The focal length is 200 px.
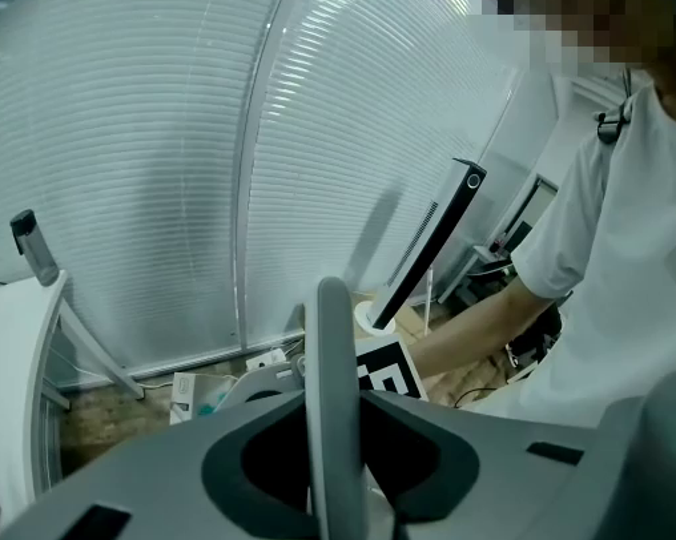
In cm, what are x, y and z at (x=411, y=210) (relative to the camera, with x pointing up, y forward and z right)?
(32.6, 104.0, 39.6)

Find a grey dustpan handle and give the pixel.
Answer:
[333, 416]

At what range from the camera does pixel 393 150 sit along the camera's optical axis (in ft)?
2.44

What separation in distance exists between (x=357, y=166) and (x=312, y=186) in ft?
0.63

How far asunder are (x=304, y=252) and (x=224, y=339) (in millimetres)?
626

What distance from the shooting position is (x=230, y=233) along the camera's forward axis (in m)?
0.63

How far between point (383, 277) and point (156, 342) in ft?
4.34

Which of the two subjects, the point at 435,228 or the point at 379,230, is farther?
the point at 379,230

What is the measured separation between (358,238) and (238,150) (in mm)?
635

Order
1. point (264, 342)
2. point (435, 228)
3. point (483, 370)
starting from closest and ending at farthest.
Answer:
point (435, 228)
point (264, 342)
point (483, 370)

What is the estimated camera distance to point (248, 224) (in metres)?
0.65

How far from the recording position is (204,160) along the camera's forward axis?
45.9cm

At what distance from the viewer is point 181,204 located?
0.49 metres

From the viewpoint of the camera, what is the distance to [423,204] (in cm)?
105.6

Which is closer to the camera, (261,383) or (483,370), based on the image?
(261,383)

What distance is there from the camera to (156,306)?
61.3 cm

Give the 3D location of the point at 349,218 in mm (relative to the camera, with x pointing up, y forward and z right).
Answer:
(224, 866, 48)

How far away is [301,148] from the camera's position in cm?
58.1
